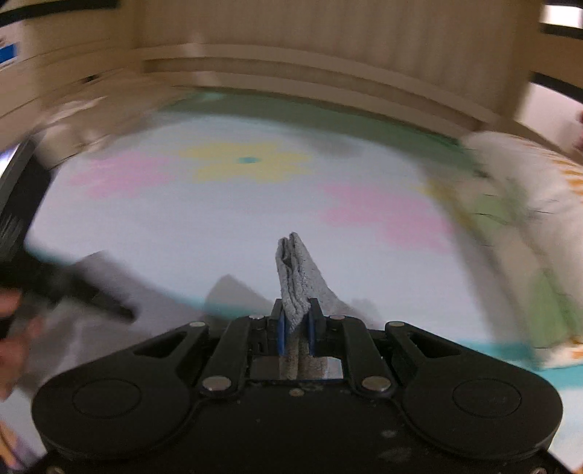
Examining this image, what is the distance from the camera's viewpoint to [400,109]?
1.010 meters

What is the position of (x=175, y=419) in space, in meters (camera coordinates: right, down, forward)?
(-0.026, 0.035, 0.044)

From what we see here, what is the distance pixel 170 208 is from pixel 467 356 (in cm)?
52.1

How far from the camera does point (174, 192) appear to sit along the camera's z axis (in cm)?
51.5

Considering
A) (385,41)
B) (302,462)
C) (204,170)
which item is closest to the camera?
(302,462)

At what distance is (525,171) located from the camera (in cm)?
41.3

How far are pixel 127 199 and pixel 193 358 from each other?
549 millimetres

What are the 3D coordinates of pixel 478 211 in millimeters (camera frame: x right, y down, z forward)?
(399, -86, 509)

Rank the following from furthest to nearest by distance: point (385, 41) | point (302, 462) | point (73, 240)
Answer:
point (385, 41)
point (73, 240)
point (302, 462)

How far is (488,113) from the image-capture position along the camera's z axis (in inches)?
35.54

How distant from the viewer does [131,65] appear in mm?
969

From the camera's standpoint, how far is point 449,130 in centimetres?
101.3

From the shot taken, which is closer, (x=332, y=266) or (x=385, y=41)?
(x=332, y=266)

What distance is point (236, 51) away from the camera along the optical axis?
938 millimetres

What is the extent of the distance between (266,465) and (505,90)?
1461 millimetres

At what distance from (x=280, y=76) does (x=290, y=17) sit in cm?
29.0

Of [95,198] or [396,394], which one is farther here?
[95,198]

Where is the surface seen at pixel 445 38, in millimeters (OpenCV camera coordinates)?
(623, -899, 768)

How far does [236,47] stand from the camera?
92.8cm

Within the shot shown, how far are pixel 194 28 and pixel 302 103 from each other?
2.227 ft

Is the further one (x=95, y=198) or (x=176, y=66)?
(x=176, y=66)

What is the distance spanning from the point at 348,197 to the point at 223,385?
0.541 metres

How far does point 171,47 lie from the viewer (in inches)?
36.47
